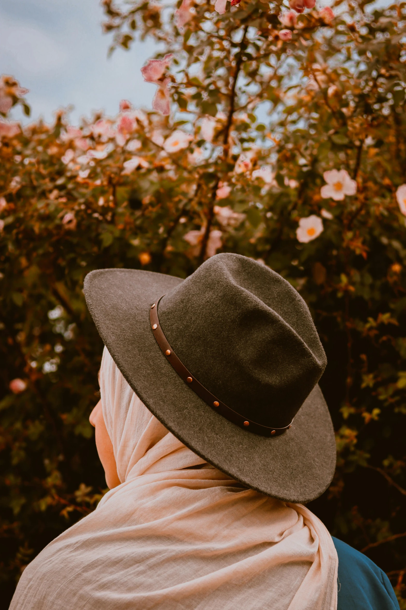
Question: Depth estimate for the leather hat band near column 202, row 388, please. Give it in m.
Answer: Approx. 0.611 m.

Question: Under 0.3 m from the camera, the olive green felt hat near column 225, row 367?
Answer: No.

Question: Could you estimate how far the hat brim near column 190, row 413 is from the camera, in m?
Answer: Approx. 0.601 m.

Question: the depth at the spot at pixel column 215, row 283, in m?
Answer: Approx. 0.626 m.

Question: What's the spatial distance between the hat brim near column 190, row 413 and the olive green felt hat near column 225, row 367, in m?
Answer: Approx. 0.064 m.

